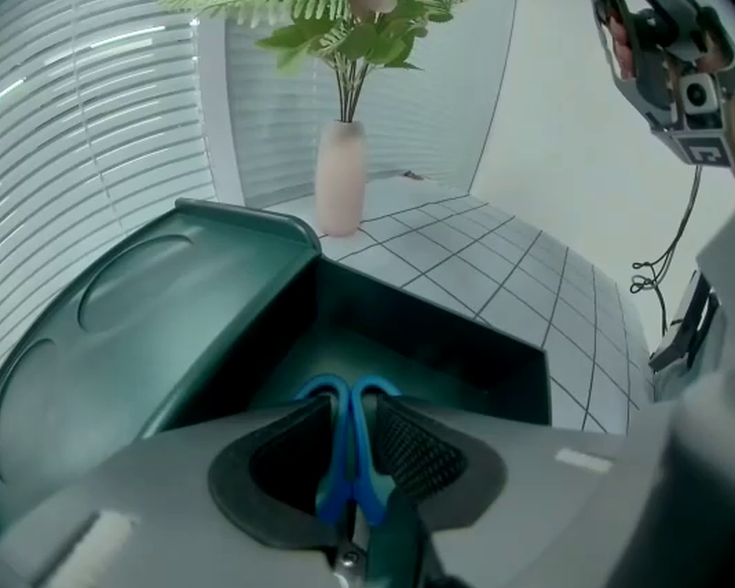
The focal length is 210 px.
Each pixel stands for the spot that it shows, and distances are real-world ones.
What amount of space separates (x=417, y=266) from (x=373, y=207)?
16.2 centimetres

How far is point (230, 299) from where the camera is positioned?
0.265 ft

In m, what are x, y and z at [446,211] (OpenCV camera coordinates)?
(0.143, -0.149, 0.349)

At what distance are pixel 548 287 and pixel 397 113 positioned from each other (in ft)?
1.54

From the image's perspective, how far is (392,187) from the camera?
0.41 m

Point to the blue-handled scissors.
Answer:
[335, 478]

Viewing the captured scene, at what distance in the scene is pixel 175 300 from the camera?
76mm

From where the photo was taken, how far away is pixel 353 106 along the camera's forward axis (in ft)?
0.49

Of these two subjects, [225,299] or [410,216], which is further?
[410,216]

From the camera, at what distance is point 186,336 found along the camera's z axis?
6.6 cm

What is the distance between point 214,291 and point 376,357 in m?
0.10

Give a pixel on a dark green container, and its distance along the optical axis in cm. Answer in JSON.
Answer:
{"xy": [435, 342], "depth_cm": 11.9}

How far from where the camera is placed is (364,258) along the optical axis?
224 mm

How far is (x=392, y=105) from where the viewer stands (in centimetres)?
36.7

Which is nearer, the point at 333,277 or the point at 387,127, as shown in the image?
the point at 333,277

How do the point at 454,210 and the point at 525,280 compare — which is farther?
the point at 454,210

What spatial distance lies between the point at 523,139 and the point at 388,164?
764mm

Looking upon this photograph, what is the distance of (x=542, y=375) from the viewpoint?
86 millimetres

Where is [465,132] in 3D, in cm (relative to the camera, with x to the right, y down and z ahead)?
(37.7, -61.1, 63.1)
